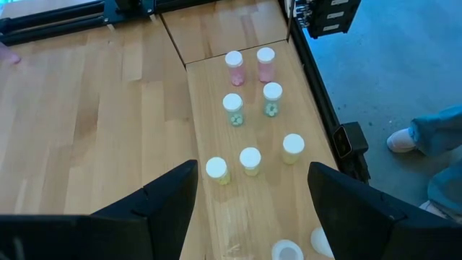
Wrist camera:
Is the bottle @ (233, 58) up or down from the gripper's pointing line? Up.
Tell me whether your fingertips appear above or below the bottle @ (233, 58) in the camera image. Below.
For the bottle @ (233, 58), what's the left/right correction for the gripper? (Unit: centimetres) 1.1 centimetres to the left.
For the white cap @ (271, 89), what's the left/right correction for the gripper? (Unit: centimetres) 4.3 centimetres to the right.
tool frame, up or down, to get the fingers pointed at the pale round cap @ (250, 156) Down.
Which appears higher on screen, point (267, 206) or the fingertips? The fingertips.
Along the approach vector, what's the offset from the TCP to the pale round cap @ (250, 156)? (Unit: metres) 0.170 metres.
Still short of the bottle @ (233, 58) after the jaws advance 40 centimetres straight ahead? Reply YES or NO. NO.
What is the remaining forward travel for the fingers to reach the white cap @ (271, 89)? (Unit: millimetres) 234 millimetres.
